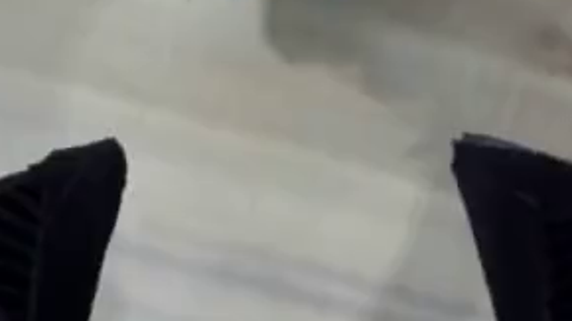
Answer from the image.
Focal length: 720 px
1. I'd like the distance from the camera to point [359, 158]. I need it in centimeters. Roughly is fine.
roughly 45 centimeters
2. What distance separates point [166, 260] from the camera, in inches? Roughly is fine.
roughly 19 inches
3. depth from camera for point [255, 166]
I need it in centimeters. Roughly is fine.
roughly 46 centimeters
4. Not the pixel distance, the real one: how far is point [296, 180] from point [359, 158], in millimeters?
roughly 43 millimeters
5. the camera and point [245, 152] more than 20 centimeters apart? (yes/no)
yes
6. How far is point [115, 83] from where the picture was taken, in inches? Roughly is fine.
roughly 18 inches
